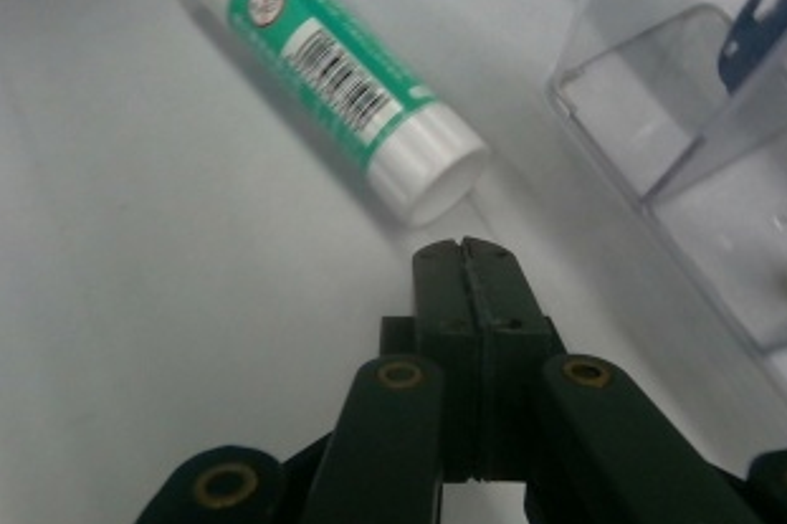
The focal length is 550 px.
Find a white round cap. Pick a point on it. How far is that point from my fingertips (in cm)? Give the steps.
Where the fingertips would meet: pixel (452, 287), depth: about 11.2 cm
White round cap: pixel (426, 165), depth: about 11.9 cm
Forward = object depth - fingertip depth = 11.9 - 11.2 = 0.7 cm
Right of the fingertips: about -0.5 cm
Down from the fingertips: about -2.6 cm
Total distance = sqrt(forward^2 + right^2 + down^2) = sqrt(0.7^2 + (-0.5)^2 + (-2.6)^2) = 2.7 cm
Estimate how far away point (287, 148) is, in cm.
14.4
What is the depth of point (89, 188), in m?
0.141
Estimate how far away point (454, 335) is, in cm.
7.6
